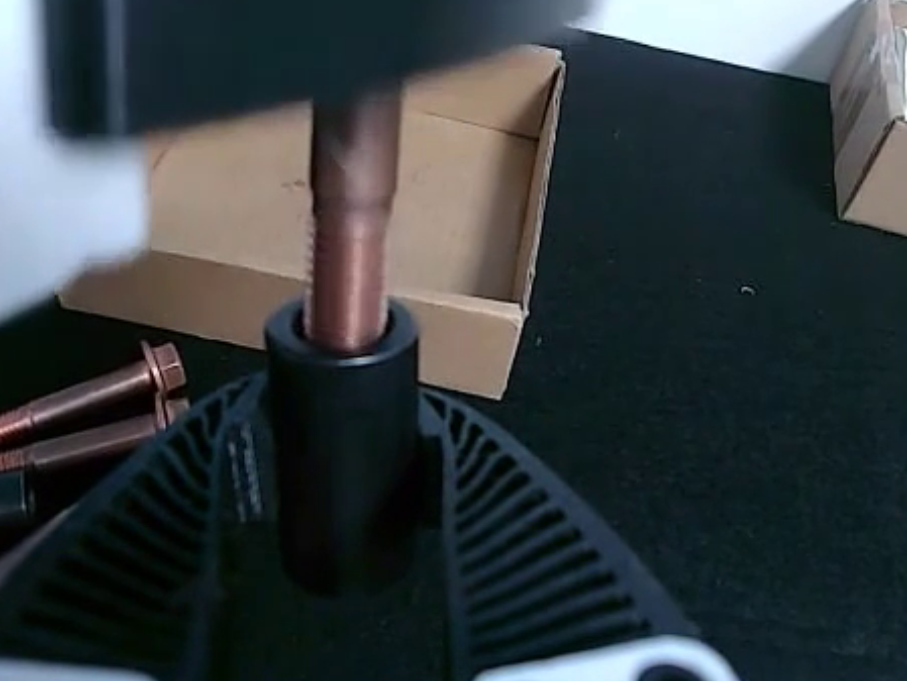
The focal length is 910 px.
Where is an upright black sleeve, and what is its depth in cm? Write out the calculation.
Position in the image: (344, 457)
Edge pixels: (275, 453), (422, 438)
Span in the image = √((422 − 275)² + (453 − 438)²) = 148 px
Actual span ≈ 2.0 cm
Distance from the camera = focal length × actual span ÷ span in the image = 910 × 2.0 ÷ 148 = 12.3 cm
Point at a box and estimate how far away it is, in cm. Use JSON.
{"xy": [429, 213], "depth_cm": 36.0}
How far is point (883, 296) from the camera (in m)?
0.350
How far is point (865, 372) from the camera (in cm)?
32.1
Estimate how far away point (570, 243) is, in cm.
35.6
